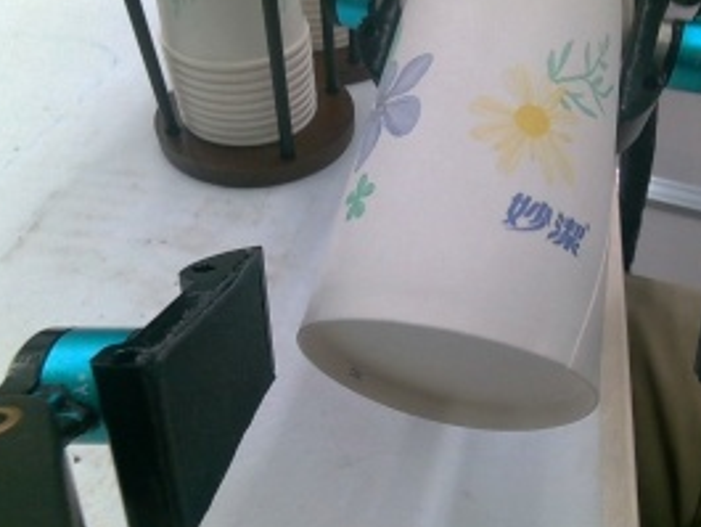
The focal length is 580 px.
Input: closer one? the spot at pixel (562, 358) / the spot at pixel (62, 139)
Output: spot at pixel (562, 358)
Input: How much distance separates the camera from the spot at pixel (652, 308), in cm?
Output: 33.6
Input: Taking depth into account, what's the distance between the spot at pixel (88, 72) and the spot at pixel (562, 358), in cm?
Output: 38.0
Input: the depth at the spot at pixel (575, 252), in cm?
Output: 9.0
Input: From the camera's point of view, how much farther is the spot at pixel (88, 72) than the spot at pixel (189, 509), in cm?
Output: 30.6
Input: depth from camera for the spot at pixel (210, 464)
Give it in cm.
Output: 8.3
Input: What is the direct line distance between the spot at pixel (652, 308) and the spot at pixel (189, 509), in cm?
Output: 33.3
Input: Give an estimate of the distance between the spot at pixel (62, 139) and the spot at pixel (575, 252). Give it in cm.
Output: 32.0
